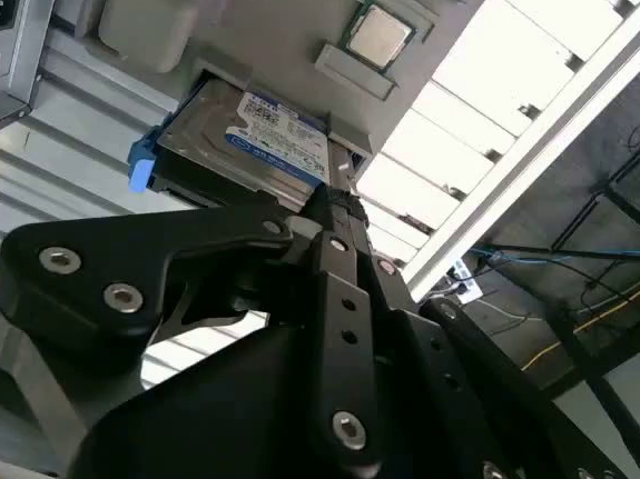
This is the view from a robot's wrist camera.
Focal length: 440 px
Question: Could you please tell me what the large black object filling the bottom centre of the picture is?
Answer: It is the robotic gripper, with black linkages and metal screws.

Question: How far apart are point (338, 436) and the disk at (263, 141) in real space, point to point?
Answer: roughly 18.8 cm

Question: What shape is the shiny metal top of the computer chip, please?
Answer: Square with rounded corners

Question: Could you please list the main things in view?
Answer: Black gripper, hard drive, processor chip, grey tray, white slatted surface, cables

